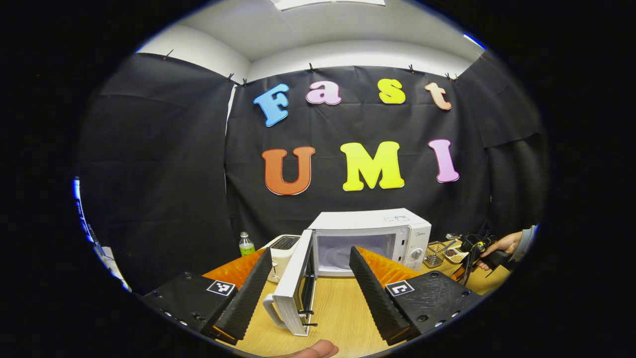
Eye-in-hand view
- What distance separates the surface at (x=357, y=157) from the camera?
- 80.5cm
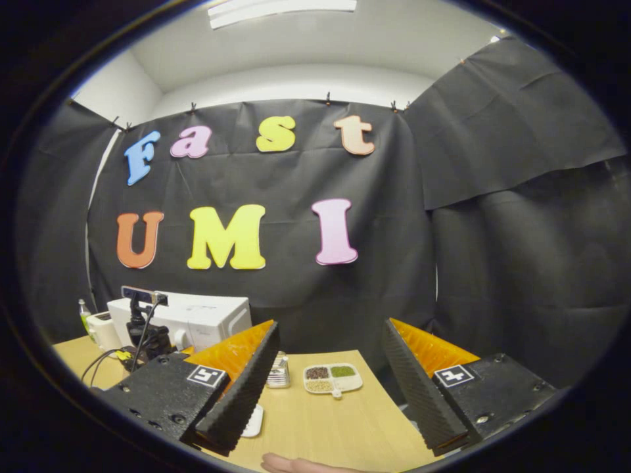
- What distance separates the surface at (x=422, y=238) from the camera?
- 83.2cm
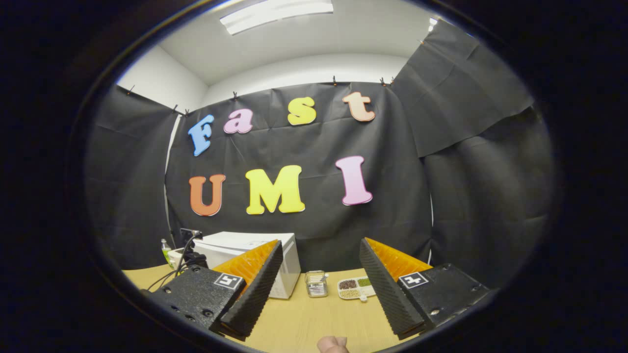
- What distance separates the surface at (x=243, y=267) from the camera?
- 8.6cm
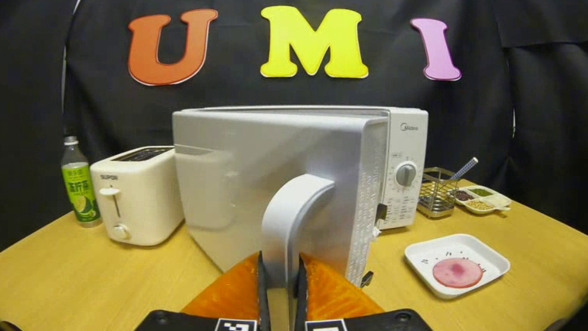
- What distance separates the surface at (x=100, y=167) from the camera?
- 30.0cm
